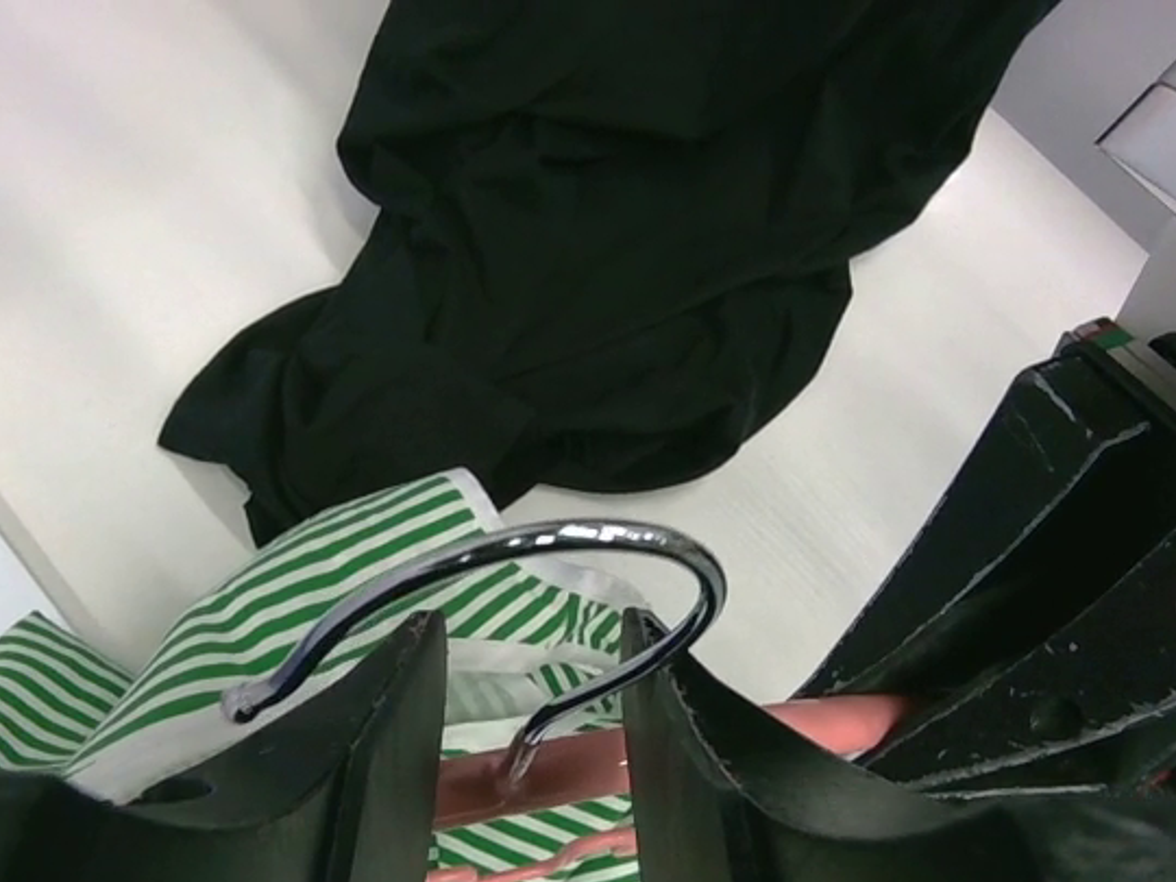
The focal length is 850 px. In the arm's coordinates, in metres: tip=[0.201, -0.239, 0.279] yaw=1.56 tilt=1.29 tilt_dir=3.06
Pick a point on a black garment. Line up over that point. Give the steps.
Black garment: pixel (628, 190)
Spot straight below the gripper: (420, 791)
Error right in the picture ≈ 0.098 m
Error up in the picture ≈ 0.322 m
Picture right, in the arm's axes = (cos(yaw), sin(yaw)) = (cos(1.56), sin(1.56)) = (0.011, 1.000)
Picture up, in the arm's axes = (-sin(yaw), cos(yaw)) = (-1.000, 0.011)
Move = error right × picture right + error up × picture up = 0.098 × (0.011, 1.000) + 0.322 × (-1.000, 0.011) = (-0.321, 0.102) m
New position = tip + move = (0.201, -0.239) + (-0.321, 0.102) = (-0.120, -0.137) m
Length of the move = √((-0.321)² + 0.102²) = 0.337 m
Lined up before moving (within 0.02 m)? 0.337 ≥ 0.02, so no
